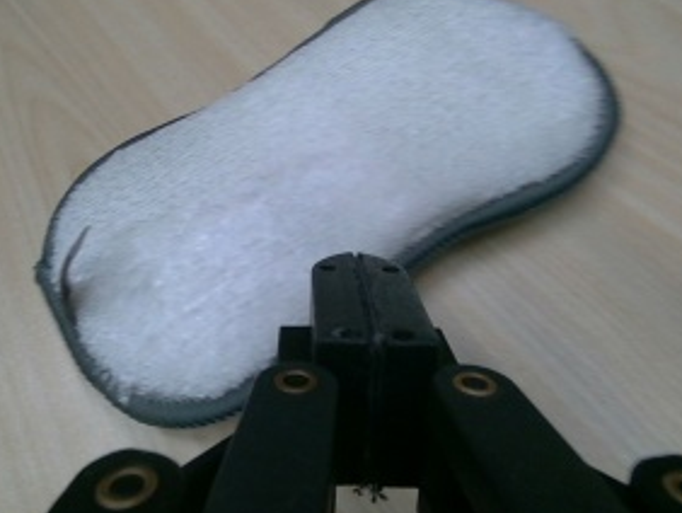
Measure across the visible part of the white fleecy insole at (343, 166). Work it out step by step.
Real span ≈ 16.6 cm
Edge pixels: (73, 347), (556, 24)
Span in the image = √((556 - 73)² + (347 - 24)²) = 581 px
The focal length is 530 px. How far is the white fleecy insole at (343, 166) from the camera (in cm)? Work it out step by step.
Depth = focal length × real span / span in the image = 530 × 16.6 / 581 = 15.1 cm
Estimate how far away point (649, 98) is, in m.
0.16
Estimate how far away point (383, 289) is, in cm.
8.9
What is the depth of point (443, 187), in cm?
13.9
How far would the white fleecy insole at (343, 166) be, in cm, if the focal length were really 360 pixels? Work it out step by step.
Depth = focal length × real span / span in the image = 360 × 16.6 / 581 = 10.3 cm
